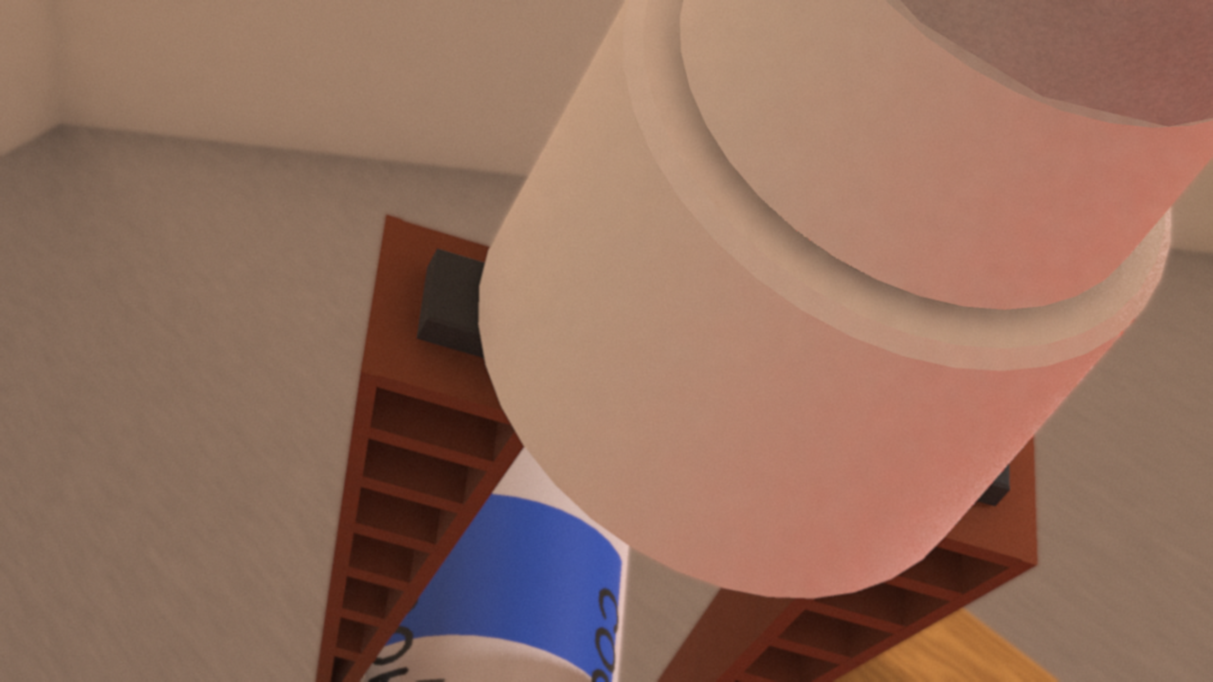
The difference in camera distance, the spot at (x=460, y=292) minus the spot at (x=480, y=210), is -3675 millimetres.
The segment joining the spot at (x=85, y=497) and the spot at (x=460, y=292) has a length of 2718 millimetres.
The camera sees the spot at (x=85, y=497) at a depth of 3069 millimetres.
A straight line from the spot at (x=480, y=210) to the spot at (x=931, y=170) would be 3764 millimetres long.
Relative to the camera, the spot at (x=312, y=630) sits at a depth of 2776 millimetres.
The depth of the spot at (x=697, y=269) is 358 millimetres.
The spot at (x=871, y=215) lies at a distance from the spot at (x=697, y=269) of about 26 millimetres.
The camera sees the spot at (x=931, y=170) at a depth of 337 millimetres.
